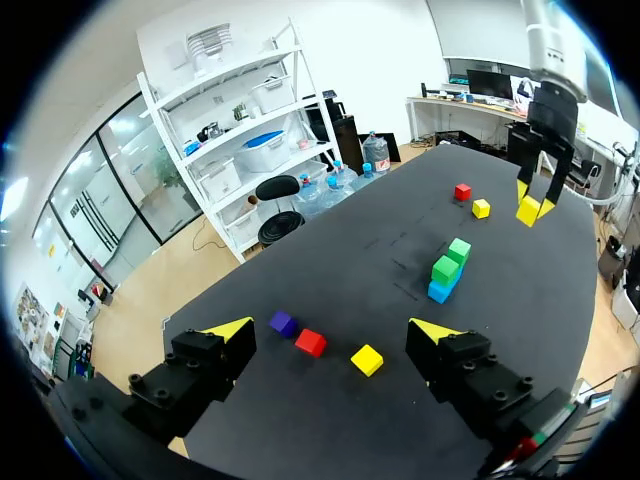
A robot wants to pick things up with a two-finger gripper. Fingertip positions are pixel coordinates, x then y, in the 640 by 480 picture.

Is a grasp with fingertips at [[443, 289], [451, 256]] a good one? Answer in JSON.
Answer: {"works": false, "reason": "finger_hits_object"}

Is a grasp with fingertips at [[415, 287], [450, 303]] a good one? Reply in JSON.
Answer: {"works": false, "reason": "misses"}

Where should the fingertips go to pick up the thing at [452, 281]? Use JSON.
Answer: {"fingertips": [[428, 281], [471, 259]]}

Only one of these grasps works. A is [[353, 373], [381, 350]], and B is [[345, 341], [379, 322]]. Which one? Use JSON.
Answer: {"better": "A", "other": "misses"}

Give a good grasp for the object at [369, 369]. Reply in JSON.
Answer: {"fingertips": [[354, 375], [381, 349]]}

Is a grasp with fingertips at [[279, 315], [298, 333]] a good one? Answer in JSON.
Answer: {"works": true}

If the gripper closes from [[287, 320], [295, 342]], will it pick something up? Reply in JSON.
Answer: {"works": false, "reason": "finger_hits_object"}

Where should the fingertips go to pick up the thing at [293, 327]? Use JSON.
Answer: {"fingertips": [[269, 334], [302, 318]]}

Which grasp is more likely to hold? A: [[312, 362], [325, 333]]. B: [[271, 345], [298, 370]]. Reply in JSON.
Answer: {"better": "A", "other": "misses"}

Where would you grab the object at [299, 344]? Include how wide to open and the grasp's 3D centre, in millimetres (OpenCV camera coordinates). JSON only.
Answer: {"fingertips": [[287, 353], [341, 339]], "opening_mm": 86, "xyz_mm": [-24, 153, 287]}

